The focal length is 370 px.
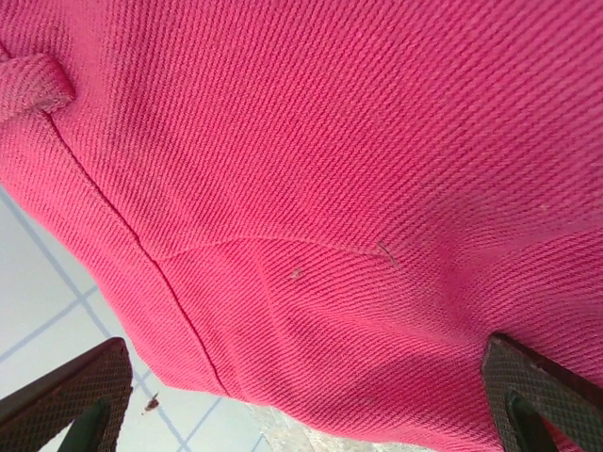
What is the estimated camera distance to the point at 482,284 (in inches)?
3.50

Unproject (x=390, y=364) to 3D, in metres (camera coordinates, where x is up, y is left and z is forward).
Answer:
(-0.041, -0.027, 0.110)

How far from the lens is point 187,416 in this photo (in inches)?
10.66

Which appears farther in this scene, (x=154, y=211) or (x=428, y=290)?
(x=154, y=211)

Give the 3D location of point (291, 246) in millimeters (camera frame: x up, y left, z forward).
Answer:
(-5, 2, 103)

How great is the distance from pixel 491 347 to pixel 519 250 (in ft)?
0.089

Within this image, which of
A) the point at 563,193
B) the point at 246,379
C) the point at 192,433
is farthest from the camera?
the point at 192,433

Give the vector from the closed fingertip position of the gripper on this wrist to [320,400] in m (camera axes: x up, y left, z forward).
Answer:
(-0.025, -0.005, 0.028)

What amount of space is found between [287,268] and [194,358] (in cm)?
7.2

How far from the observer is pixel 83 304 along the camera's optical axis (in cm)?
21.5

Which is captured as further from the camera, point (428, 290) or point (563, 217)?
point (428, 290)

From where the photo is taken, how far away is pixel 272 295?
11.8 cm

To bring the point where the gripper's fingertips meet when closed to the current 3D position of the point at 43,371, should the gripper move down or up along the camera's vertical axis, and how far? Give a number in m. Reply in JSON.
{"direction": "down", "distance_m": 0.045}

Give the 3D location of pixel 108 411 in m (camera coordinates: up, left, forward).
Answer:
(-0.042, 0.045, 0.085)

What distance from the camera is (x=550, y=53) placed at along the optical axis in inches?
2.15

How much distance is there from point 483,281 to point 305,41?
2.66 inches

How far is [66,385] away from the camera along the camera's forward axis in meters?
0.071

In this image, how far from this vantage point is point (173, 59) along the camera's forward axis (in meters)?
0.088

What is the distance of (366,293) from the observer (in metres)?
0.095

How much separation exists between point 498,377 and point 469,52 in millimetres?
73

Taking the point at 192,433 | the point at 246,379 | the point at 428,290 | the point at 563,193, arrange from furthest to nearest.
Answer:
the point at 192,433, the point at 246,379, the point at 428,290, the point at 563,193

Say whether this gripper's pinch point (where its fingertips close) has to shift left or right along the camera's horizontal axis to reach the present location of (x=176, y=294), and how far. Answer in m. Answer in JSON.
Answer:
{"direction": "left", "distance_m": 0.047}

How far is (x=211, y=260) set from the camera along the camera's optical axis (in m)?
0.122

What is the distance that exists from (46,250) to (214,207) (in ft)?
0.485

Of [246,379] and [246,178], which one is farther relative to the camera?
[246,379]

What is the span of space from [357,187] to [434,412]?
2.86 inches

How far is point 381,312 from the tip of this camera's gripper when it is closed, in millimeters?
23
